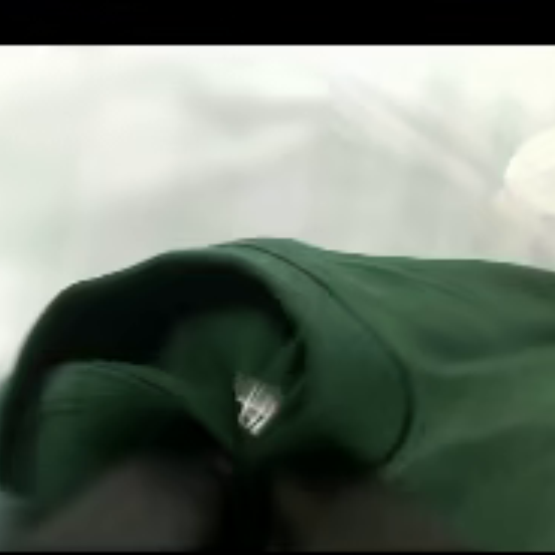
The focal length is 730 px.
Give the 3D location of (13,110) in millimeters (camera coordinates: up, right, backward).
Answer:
(59, -92, -254)

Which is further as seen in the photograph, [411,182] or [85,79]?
[411,182]

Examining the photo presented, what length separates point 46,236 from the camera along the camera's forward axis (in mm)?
261

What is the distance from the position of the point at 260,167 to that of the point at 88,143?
0.087 metres

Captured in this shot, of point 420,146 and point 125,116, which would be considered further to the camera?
point 420,146

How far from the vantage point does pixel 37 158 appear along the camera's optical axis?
25.9 centimetres

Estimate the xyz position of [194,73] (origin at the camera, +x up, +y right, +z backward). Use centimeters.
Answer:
(8.5, -3.5, -30.6)

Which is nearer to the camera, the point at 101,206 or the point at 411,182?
the point at 101,206

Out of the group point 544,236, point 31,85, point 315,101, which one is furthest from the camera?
point 544,236

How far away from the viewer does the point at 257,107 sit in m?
0.331

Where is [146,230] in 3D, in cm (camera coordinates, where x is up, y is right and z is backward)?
(1.9, -5.3, -29.1)

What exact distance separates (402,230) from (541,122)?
0.554ft

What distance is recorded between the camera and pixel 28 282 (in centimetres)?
25.7

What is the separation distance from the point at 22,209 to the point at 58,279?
0.028m

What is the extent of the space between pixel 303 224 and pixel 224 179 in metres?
0.052

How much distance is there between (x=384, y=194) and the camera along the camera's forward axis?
15.47 inches

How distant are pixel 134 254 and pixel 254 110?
9.1cm

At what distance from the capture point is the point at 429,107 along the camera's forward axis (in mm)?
418

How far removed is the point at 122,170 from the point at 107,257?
0.035 meters

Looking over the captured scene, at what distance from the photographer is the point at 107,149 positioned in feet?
0.914

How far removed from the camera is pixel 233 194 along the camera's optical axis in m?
0.322

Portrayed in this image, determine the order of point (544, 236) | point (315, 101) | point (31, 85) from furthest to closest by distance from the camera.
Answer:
point (544, 236) > point (315, 101) > point (31, 85)

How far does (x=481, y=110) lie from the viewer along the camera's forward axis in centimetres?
45.3
